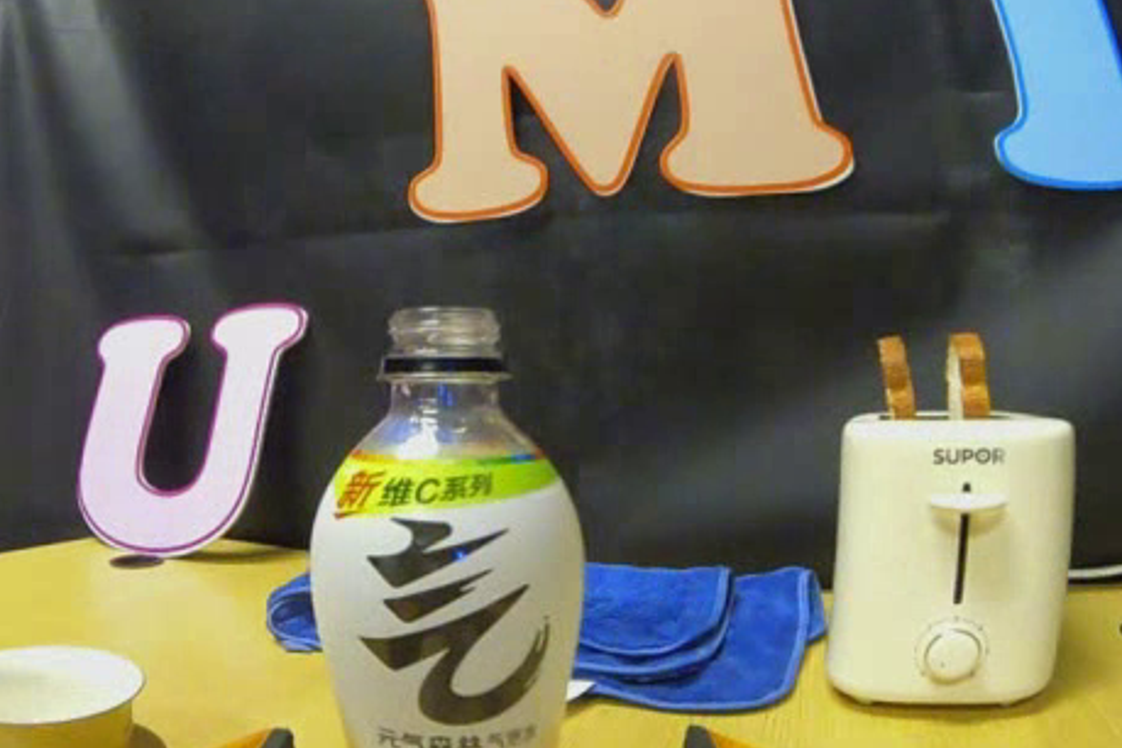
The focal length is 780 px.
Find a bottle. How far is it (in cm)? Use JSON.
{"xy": [441, 548], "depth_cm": 17.9}
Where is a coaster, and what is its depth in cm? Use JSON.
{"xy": [147, 744], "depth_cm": 34.1}
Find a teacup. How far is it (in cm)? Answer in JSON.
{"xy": [40, 700], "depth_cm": 30.6}
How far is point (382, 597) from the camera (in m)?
0.179
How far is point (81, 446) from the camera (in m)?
0.997
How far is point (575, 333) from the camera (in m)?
0.778
